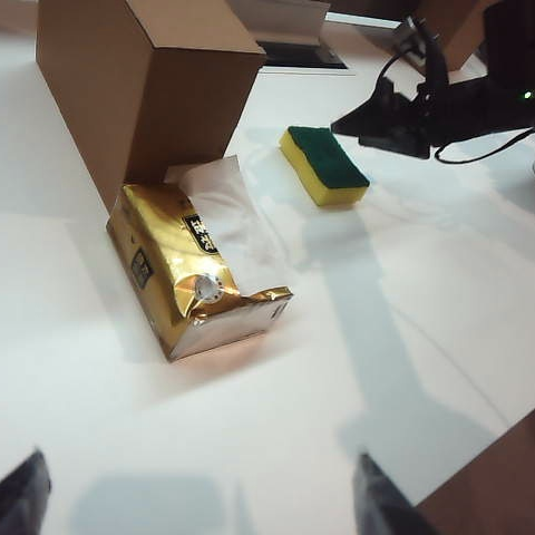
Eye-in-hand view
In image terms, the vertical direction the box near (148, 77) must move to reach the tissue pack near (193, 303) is down.
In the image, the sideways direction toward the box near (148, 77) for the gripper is left.
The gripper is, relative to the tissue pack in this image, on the right.
